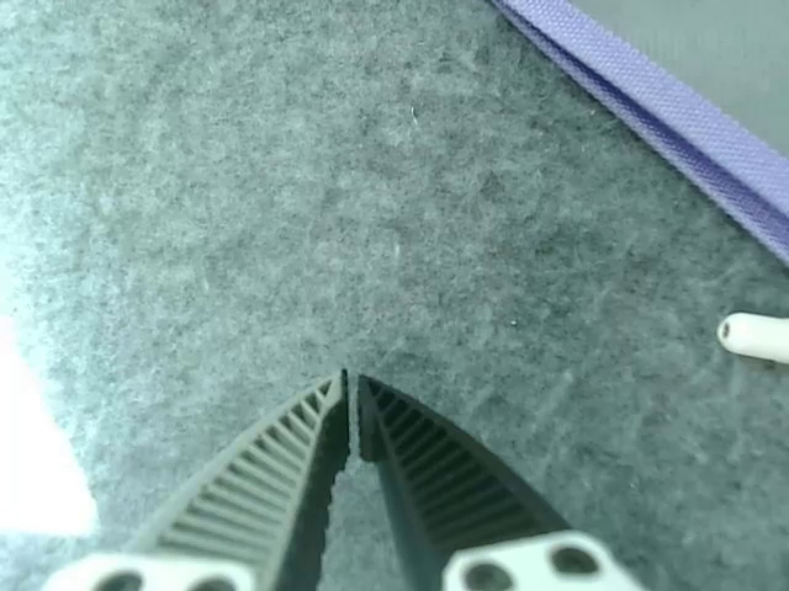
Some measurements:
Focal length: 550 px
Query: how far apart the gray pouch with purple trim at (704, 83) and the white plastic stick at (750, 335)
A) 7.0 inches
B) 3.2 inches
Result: B
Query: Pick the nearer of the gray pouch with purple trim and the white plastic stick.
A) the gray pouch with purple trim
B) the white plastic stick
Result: B
